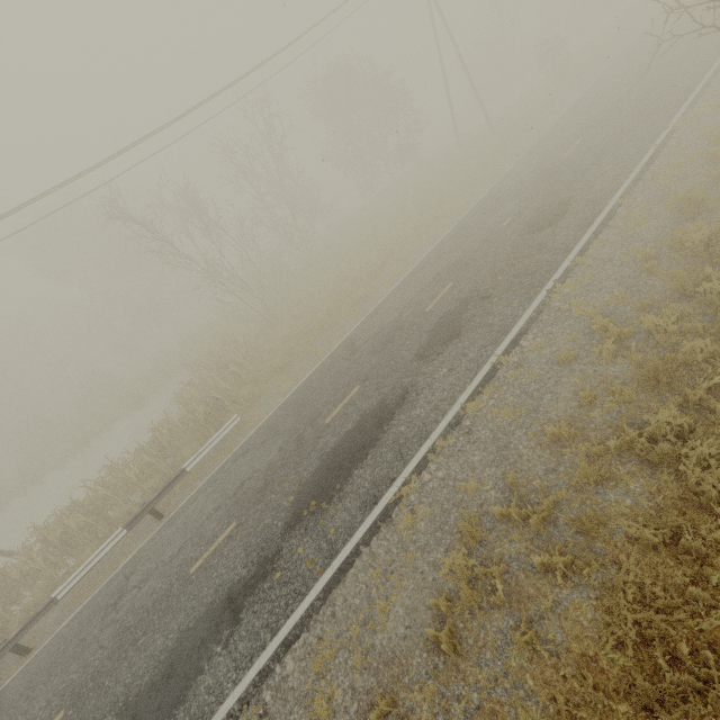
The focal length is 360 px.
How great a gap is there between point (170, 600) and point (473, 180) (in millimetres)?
23553

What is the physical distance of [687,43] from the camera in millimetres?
17391

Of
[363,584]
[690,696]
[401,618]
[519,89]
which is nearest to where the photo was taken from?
[690,696]

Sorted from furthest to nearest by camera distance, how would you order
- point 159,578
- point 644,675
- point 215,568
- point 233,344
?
point 233,344 > point 159,578 > point 215,568 > point 644,675

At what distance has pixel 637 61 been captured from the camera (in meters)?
19.8

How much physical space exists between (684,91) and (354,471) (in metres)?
18.8

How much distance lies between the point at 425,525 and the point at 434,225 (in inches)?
661

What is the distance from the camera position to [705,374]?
5.65m

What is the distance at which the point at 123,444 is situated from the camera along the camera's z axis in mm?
23516

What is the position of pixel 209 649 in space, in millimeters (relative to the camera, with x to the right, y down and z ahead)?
(-2989, 5765, 7164)

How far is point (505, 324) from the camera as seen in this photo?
31.3ft

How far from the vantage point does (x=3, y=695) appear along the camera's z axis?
992 cm

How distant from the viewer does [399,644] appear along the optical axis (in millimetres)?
5543

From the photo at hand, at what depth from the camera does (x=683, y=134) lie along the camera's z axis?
468 inches

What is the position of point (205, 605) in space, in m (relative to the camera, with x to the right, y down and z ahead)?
(-3.45, 5.49, 8.04)

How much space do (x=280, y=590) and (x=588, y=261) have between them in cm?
1100

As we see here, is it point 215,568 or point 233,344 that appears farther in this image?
point 233,344

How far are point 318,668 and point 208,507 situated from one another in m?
6.43

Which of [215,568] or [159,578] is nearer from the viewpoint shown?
[215,568]

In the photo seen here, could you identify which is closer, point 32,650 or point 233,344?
point 32,650

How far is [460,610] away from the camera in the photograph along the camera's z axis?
5418 millimetres
